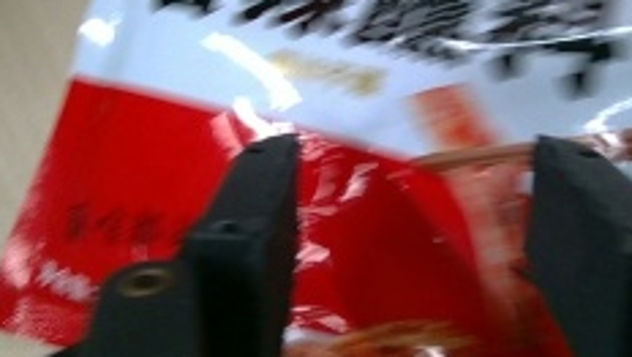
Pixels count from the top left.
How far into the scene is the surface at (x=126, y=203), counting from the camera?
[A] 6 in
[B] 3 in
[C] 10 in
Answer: [A]
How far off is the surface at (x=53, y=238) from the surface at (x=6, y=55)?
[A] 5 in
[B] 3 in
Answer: [B]
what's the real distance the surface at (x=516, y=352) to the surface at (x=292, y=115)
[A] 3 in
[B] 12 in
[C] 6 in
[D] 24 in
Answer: [A]
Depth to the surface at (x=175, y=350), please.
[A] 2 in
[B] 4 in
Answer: [A]
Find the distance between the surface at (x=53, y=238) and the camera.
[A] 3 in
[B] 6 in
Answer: [B]
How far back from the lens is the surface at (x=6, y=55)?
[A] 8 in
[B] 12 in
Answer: [A]
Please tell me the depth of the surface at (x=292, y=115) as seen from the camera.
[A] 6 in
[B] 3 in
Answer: [A]
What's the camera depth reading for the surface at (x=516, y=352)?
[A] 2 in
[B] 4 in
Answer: [B]
